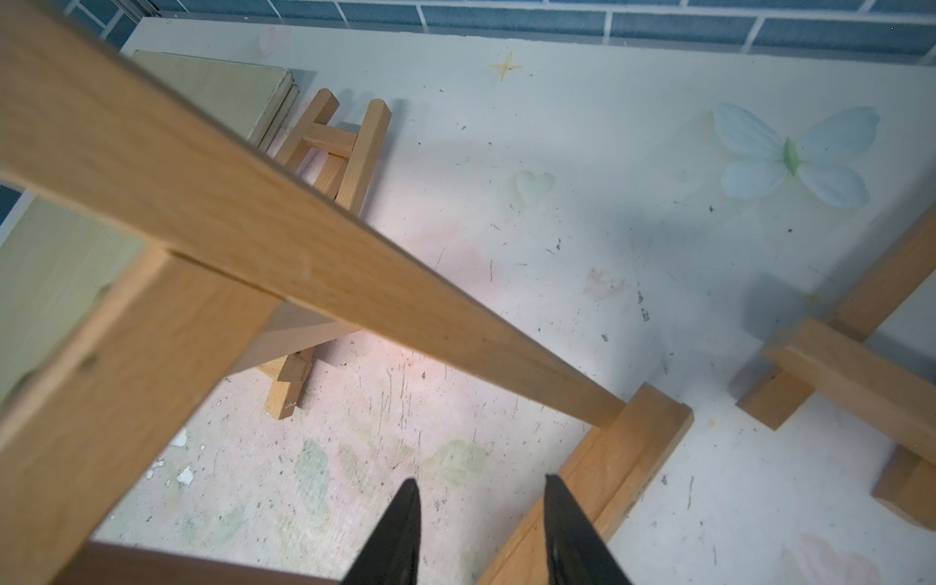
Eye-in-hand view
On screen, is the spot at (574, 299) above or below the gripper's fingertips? The spot at (574, 299) appears above the gripper's fingertips in the photo.
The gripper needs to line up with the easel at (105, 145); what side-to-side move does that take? Close to 4.5 centimeters left.
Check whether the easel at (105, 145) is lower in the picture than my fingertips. No.
